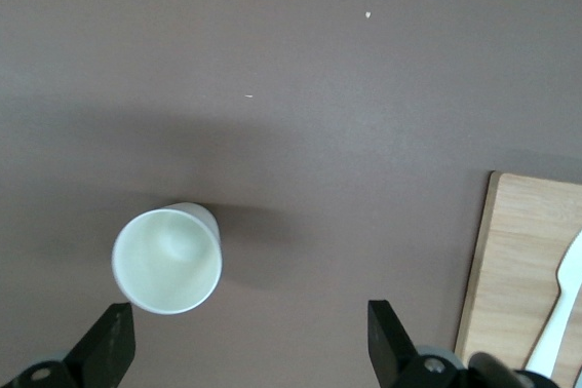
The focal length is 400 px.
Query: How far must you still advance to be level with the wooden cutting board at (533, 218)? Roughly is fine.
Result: 178 mm.
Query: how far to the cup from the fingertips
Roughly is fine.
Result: 207 mm.
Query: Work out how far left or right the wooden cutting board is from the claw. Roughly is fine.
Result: Right: 236 mm.
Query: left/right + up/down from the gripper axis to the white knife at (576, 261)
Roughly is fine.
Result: Right: 275 mm, down: 47 mm.
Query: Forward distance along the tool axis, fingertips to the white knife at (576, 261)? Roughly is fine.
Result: 174 mm.
